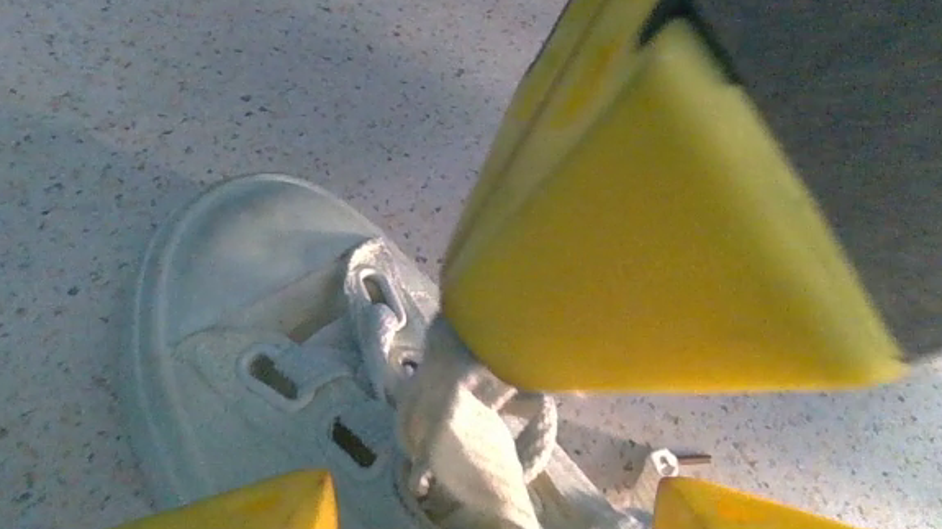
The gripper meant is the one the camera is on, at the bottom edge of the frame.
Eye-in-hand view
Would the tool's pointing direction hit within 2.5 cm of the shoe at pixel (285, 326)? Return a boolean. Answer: False
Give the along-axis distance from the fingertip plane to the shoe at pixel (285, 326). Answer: The gripper's remaining advance to be level with the shoe at pixel (285, 326) is 8 cm.
